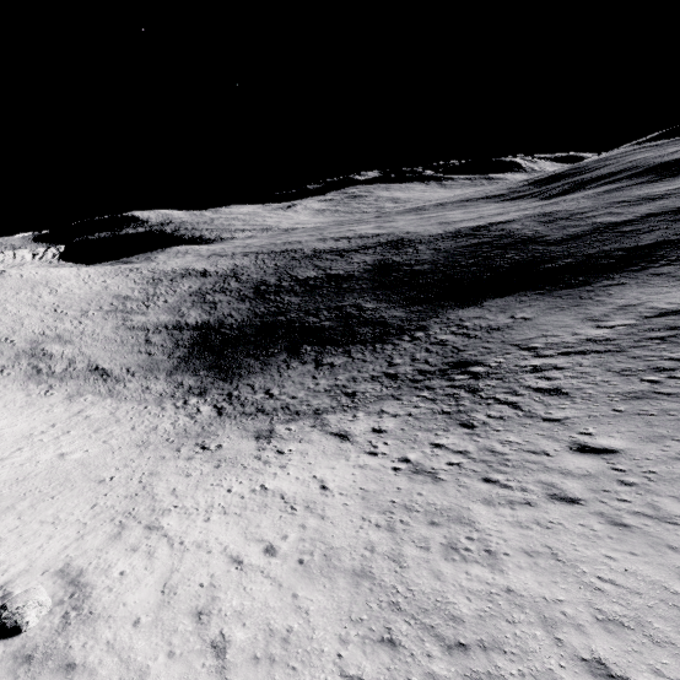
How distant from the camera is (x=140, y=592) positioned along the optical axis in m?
11.2

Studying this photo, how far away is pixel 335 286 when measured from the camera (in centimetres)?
6264

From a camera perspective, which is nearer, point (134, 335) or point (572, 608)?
point (572, 608)

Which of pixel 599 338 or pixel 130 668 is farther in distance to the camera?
pixel 599 338

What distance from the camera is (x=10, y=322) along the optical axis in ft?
186

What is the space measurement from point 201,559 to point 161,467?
500 inches

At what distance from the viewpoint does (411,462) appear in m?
16.4

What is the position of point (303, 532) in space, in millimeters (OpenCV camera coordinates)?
(-1161, 6199, 12980)

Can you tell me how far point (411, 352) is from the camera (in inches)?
1336

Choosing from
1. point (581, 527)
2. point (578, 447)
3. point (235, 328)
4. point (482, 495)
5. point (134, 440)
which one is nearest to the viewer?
point (581, 527)

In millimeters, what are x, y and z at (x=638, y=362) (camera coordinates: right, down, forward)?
(14755, 1105, 19194)

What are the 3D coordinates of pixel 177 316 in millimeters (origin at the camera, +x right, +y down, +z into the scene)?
(-25782, -3867, 62701)

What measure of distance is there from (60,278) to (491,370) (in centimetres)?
8362

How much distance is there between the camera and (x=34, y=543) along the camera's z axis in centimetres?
1529

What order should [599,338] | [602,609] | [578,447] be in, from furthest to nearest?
1. [599,338]
2. [578,447]
3. [602,609]

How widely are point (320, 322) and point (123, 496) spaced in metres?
33.6

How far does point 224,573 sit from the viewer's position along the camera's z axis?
11.5m

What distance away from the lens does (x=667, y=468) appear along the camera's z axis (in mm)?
11459

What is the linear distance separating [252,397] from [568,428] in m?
26.4

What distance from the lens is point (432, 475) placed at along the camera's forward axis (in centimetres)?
1479

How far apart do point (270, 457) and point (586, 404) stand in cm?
1533

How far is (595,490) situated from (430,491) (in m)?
4.94

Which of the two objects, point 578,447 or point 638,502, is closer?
point 638,502
